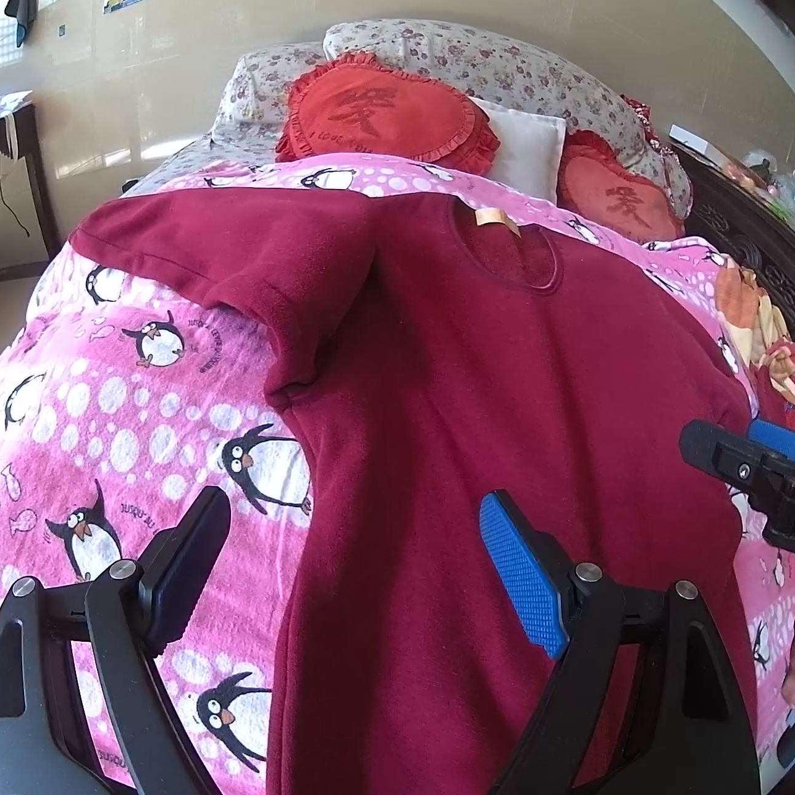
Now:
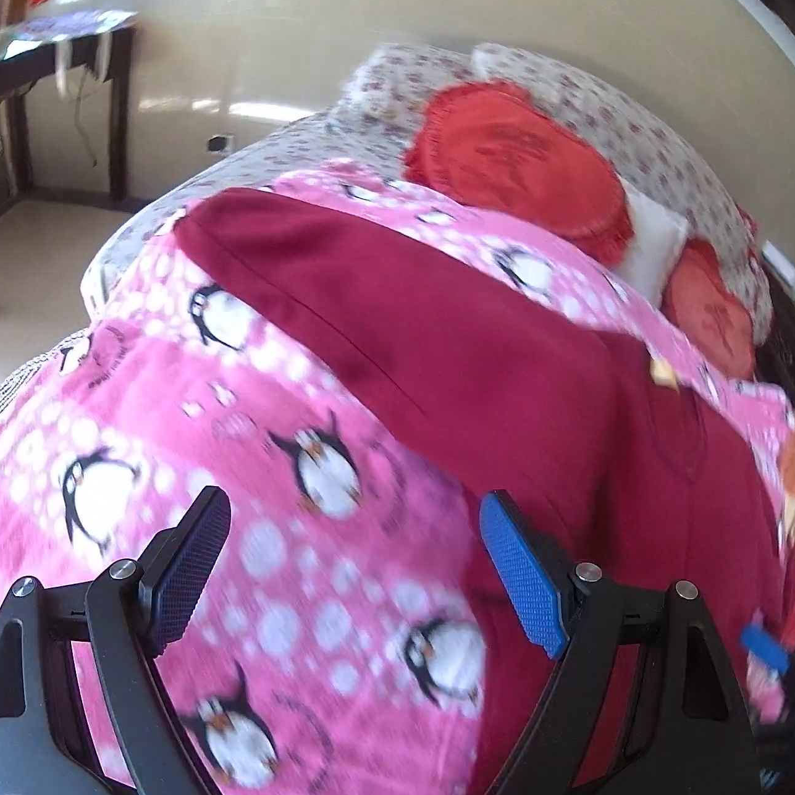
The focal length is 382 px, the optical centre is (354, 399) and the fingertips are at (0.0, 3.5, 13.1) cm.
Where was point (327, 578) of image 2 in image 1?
[156, 407]
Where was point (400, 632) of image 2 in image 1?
[218, 444]
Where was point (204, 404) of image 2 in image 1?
[87, 329]
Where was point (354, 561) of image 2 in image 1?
[175, 392]
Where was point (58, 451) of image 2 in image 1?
[4, 391]
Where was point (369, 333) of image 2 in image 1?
[190, 255]
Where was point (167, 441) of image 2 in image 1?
[62, 353]
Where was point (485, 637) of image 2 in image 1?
[301, 444]
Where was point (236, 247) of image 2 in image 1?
[108, 236]
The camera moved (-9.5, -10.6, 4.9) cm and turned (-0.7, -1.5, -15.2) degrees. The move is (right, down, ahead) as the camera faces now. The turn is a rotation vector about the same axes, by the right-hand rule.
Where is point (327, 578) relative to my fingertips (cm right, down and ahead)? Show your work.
Same point in image 1: (156, 407)
Lens distortion: too large to triangulate
Depth ~ 15.4 cm
Right of the camera ~ -1.2 cm
Down from the camera ~ 7.8 cm
From the fingertips = (right, down, depth) - fingertips = (-1.2, 7.8, 15.4) - (0.0, 3.5, 13.1) = (-1.2, 4.3, 2.3) cm
Between the fingers? no
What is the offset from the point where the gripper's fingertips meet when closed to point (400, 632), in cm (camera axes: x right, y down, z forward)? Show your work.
Same point in image 1: (218, 444)
Lens distortion: too large to triangulate
Depth ~ 15.3 cm
Right of the camera ~ 2.2 cm
Down from the camera ~ 10.9 cm
From the fingertips = (right, down, depth) - fingertips = (2.2, 10.9, 15.3) - (0.0, 3.5, 13.1) = (2.2, 7.4, 2.2) cm
Between the fingers? no
